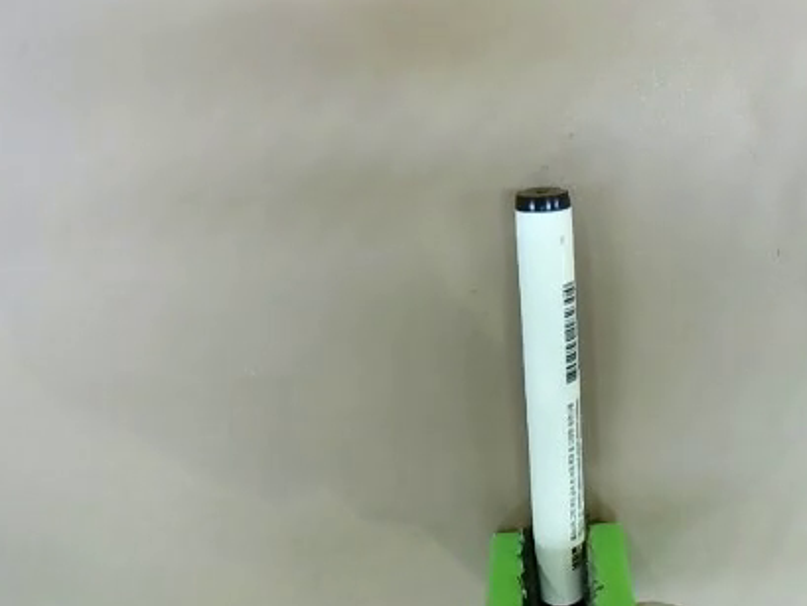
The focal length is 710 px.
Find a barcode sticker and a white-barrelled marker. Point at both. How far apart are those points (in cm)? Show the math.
Barcode sticker: at (567, 293), depth ≈ 12.7 cm
White-barrelled marker: at (545, 220), depth ≈ 12.1 cm
Difference across the image ≈ 1.3 cm
Depth difference = 12.7 - 12.1 = 0.6 cm
Straight-line distance = √(difference across the image² + depth difference²) = √(1.3² + 0.6²) = 1.4 cm
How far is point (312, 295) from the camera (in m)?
0.135
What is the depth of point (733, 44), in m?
0.117
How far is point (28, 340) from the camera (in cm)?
13.7
